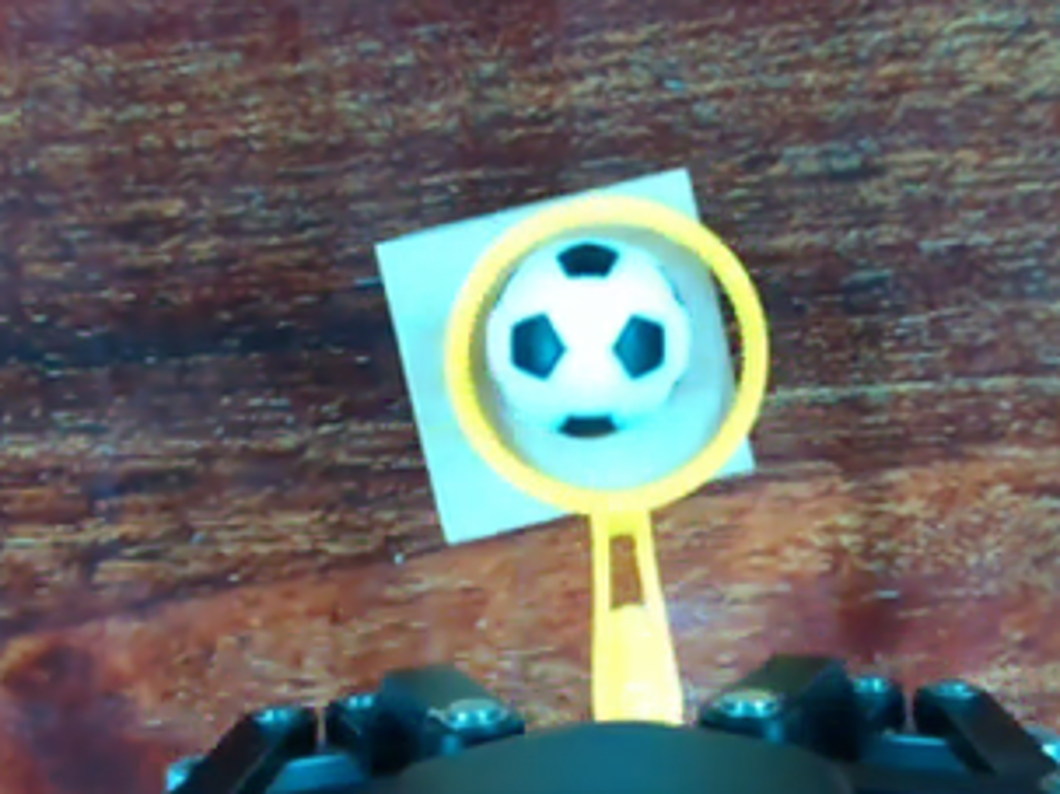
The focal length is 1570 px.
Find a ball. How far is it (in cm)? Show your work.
Position in the image: (589, 330)
Edge pixels: (488, 337), (690, 337)
Size in the image = 690 - 488 = 202 px
Real size ≈ 3.4 cm
Distance = focal length · real size / size in the image = 1570 · 3.4 / 202 = 26.4 cm
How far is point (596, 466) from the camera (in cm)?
27.3
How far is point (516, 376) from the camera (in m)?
0.264
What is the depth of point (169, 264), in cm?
35.1
